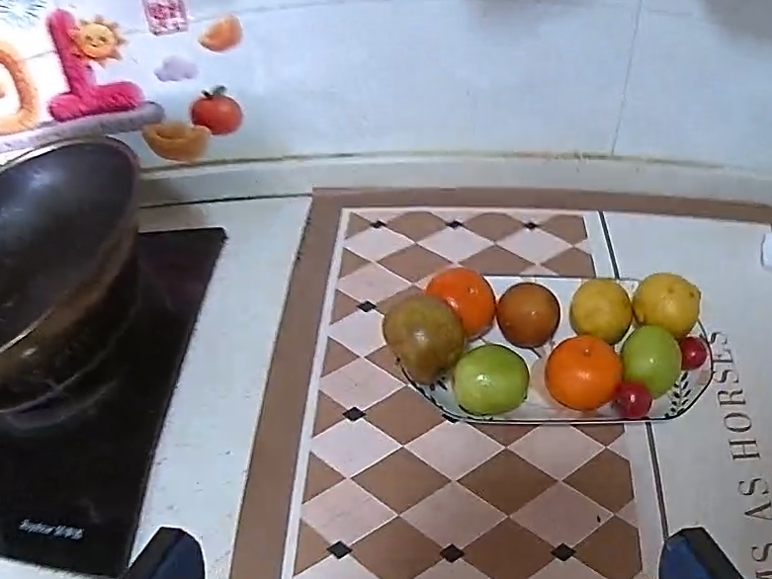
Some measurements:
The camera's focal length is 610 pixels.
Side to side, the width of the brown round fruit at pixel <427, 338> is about 2 inches.
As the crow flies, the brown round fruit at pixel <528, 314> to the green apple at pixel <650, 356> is 4 inches.
